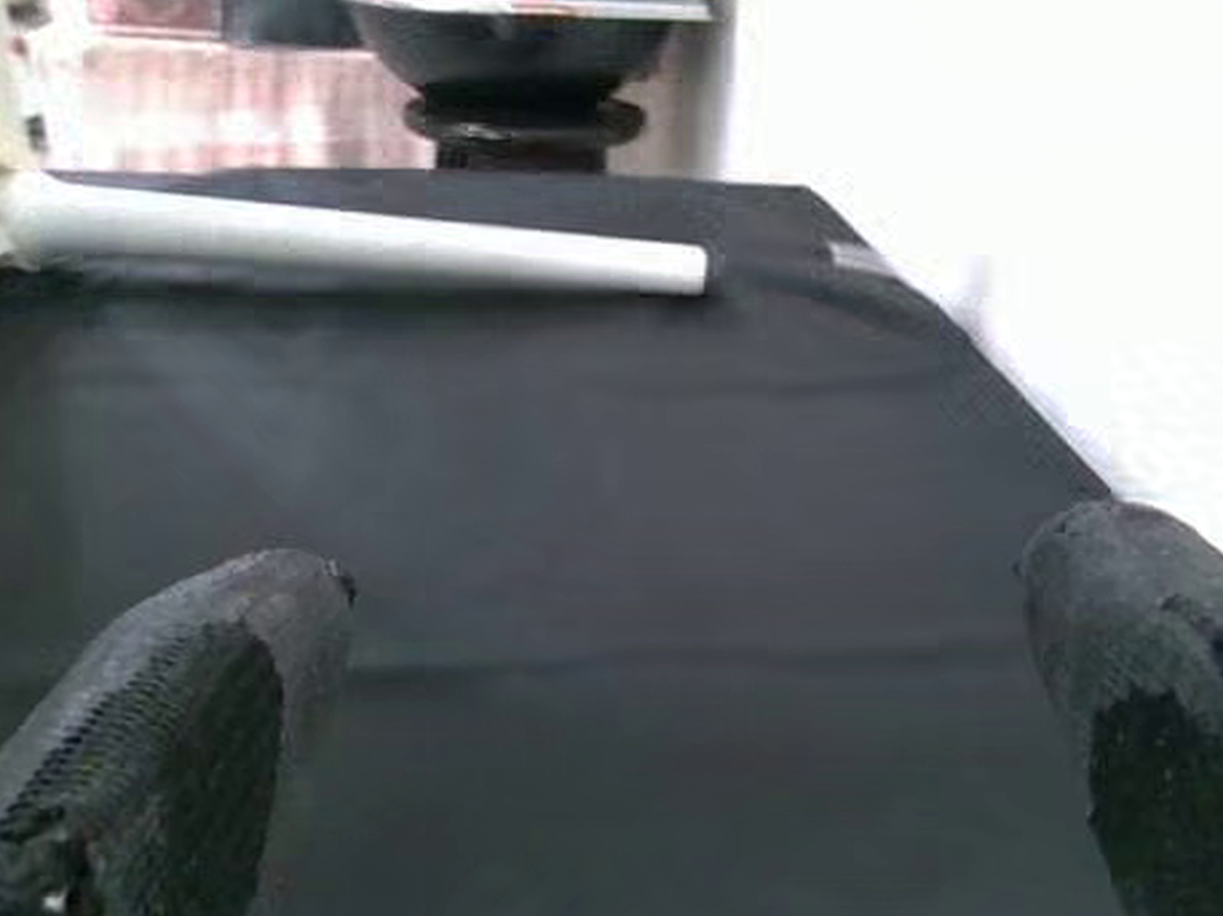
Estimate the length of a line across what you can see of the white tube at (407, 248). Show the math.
True span ≈ 39.7 cm
Edges: (1, 211), (704, 276)
Span in the image = √((704 - 1)² + (276 - 211)²) = 706 px
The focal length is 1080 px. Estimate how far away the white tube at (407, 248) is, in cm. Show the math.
Depth = focal length × true span / span in the image = 1080 × 39.7 / 706 = 60.7 cm
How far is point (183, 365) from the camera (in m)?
0.53
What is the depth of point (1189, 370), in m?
0.41
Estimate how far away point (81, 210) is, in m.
0.59
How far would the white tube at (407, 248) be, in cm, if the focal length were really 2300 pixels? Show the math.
Depth = focal length × true span / span in the image = 2300 × 39.7 / 706 = 129.3 cm
